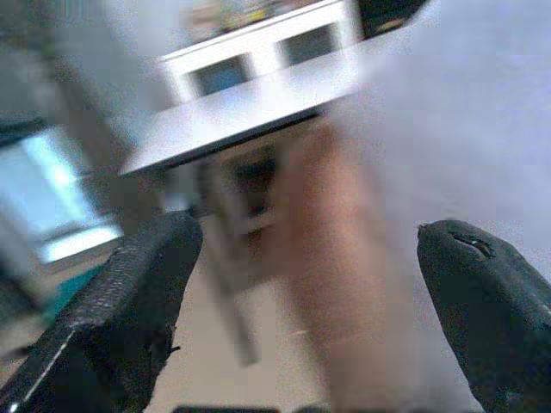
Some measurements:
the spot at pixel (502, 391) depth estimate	0.068 metres.
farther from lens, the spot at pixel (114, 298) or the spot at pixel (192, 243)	The spot at pixel (192, 243).
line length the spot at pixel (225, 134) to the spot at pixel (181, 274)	0.706 metres.
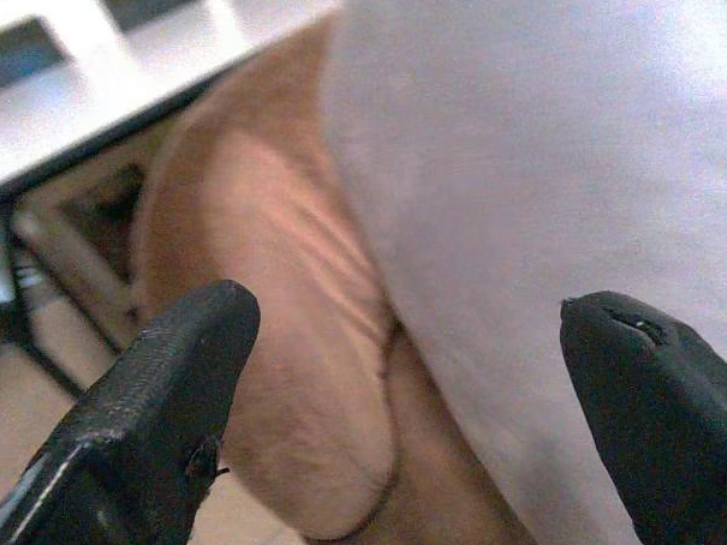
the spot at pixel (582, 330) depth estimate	0.094 metres.
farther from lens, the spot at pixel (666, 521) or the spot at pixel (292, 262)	The spot at pixel (292, 262).
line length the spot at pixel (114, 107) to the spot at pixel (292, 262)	0.380 metres.
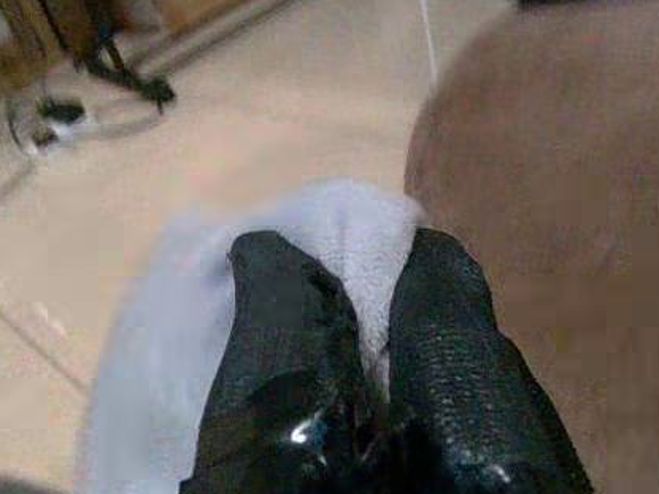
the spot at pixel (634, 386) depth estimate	0.179 metres.
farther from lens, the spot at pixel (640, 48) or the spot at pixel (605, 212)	The spot at pixel (640, 48).
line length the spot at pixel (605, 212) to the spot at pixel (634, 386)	0.059 metres.
